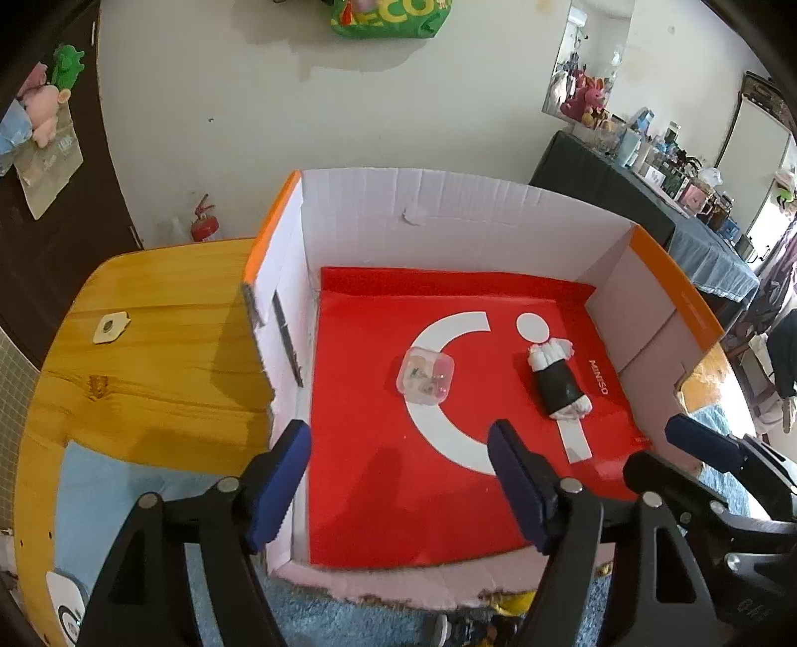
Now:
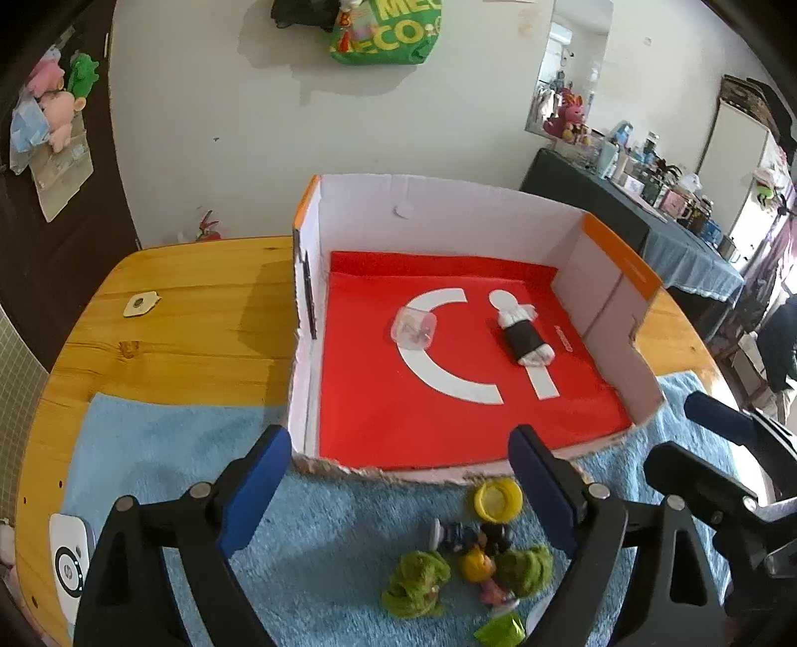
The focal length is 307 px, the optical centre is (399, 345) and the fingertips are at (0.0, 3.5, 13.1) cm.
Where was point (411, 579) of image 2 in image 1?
out of view
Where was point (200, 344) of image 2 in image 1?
[172, 386]
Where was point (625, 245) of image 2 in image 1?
[684, 275]
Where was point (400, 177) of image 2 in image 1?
[409, 172]
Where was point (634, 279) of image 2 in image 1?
[691, 321]
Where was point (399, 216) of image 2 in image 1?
[408, 223]
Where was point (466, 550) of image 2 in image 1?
[475, 644]
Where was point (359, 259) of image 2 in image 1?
[357, 276]
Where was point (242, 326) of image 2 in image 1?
[218, 365]
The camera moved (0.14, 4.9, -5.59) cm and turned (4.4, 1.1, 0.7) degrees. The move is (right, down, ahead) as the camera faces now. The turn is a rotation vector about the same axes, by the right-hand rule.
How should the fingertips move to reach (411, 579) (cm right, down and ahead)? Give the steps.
Match in image 1: out of view, so can't triangulate
Estimated depth: about 12.0 cm
Right of the camera: about 0.6 cm
Down from the camera: about 11.6 cm
Offset = (right, down, depth) - fingertips = (0.6, 11.6, 12.0) - (0.0, 3.5, 13.1) = (0.6, 8.1, -1.1) cm
Between the fingers? no
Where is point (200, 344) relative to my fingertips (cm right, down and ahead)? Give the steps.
Match in image 1: (172, 386)
Lens distortion: too large to triangulate
Estimated depth: about 23.7 cm
Right of the camera: about -18.0 cm
Down from the camera: about -0.1 cm
Offset = (right, down, depth) - fingertips = (-18.0, -0.1, 23.7) - (0.0, 3.5, 13.1) = (-18.0, -3.6, 10.6) cm
Between the fingers? no
